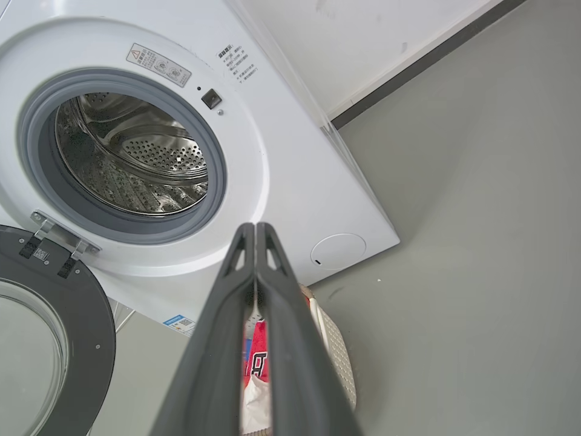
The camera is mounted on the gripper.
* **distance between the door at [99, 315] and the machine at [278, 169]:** 18.0 inches
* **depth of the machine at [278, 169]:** 19.2 inches
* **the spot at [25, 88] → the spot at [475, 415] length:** 31.0 inches
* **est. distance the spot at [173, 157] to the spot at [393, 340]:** 28.5 inches
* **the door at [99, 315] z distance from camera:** 21.7 inches
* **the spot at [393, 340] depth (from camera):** 22.4 inches
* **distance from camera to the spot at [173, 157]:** 33.6 inches
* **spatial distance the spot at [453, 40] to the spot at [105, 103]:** 40.7 inches
